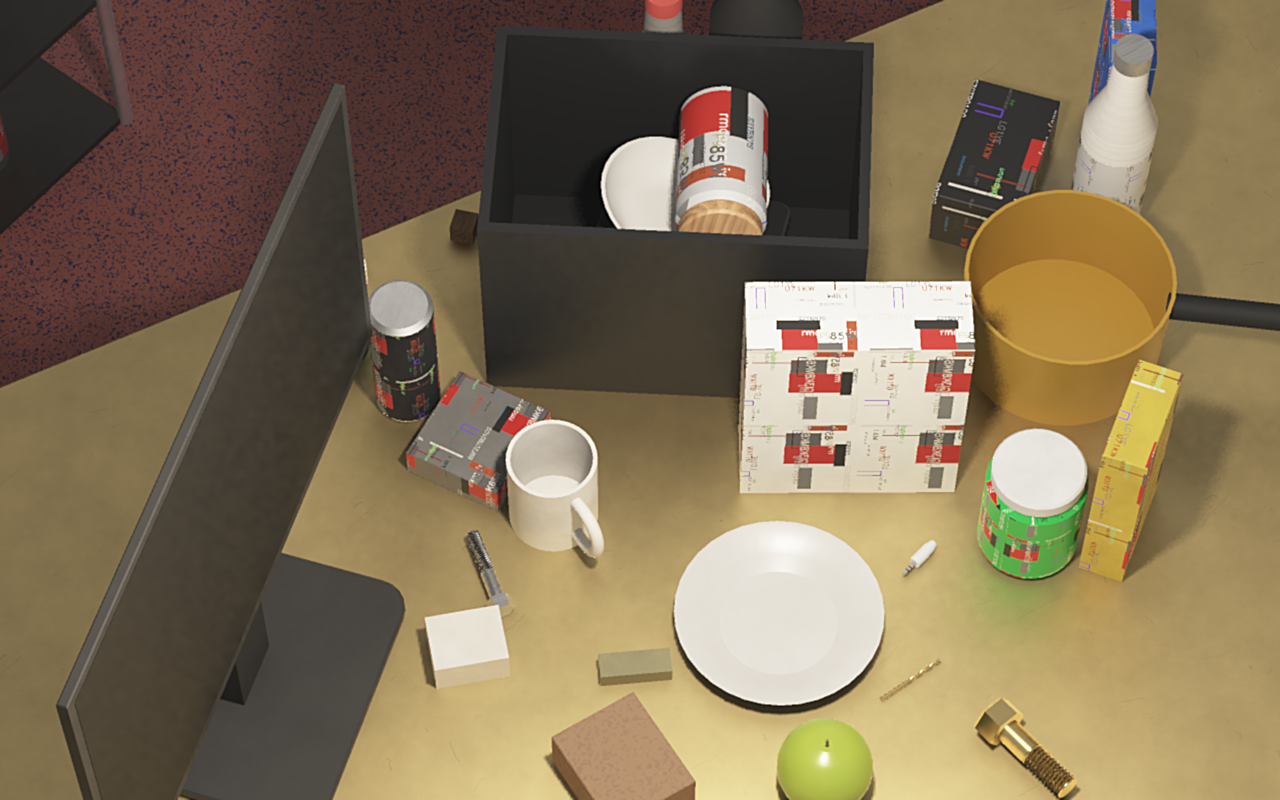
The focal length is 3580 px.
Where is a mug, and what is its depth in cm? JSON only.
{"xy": [554, 488], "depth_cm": 286.8}
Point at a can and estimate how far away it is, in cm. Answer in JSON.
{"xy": [404, 351], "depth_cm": 281.5}
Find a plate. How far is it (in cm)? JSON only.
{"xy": [779, 613], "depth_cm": 280.7}
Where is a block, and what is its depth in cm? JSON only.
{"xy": [464, 226], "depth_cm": 298.9}
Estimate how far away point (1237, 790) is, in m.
2.729
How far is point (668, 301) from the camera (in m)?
2.807
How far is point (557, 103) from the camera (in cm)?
291.5
